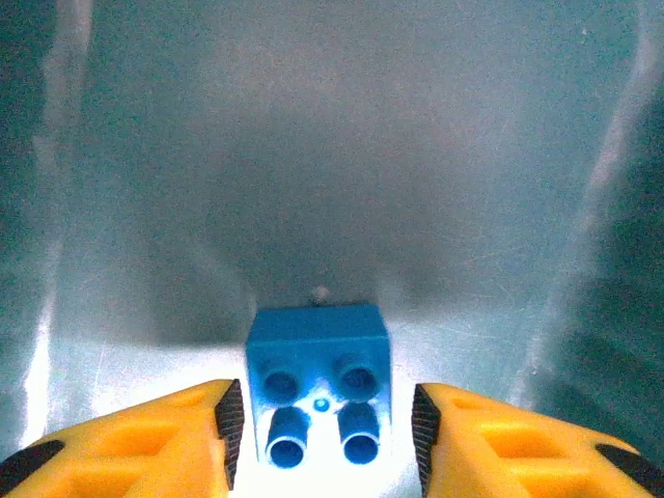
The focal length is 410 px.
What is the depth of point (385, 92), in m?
0.095
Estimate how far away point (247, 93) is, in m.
0.092
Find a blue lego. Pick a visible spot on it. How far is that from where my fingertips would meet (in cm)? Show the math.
Where the fingertips would meet: pixel (328, 401), depth ≈ 9.4 cm
Blue lego: pixel (316, 360), depth ≈ 8.7 cm
Forward = object depth − fingertip depth = 8.7 − 9.4 = -0.7 cm
Right of the fingertips ≈ -0.3 cm
Down from the fingertips ≈ -1.1 cm
Total distance = √(forward² + right² + down²) = √((-0.7)² + (-0.3)² + (-1.1)²) = 1.3 cm
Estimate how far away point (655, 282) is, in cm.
9.3
